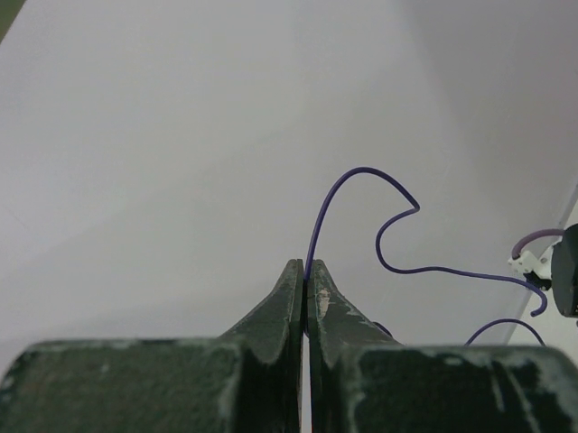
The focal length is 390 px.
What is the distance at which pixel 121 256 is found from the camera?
0.608 meters

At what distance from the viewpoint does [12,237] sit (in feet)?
1.922

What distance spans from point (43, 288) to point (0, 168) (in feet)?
0.602

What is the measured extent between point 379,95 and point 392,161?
11.5cm

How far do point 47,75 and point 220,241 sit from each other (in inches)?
13.72

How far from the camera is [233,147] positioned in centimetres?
62.6

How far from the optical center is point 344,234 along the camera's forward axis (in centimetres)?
65.3

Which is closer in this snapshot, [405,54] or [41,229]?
[41,229]

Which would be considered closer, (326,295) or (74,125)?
(326,295)

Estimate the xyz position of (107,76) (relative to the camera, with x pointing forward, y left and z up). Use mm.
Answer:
(598, 271, 210)

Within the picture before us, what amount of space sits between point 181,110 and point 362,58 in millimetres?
310

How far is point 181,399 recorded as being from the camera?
0.102 ft

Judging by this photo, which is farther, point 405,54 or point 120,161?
point 405,54

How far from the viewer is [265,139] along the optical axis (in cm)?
63.2

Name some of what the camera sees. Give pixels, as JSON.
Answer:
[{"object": "thin purple wire strand", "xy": [356, 170]}]

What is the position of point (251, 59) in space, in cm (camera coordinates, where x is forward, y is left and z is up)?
(62.6, 5.9, 25.0)

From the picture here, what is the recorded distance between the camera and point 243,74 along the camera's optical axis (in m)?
0.625

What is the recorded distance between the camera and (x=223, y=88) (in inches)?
24.47
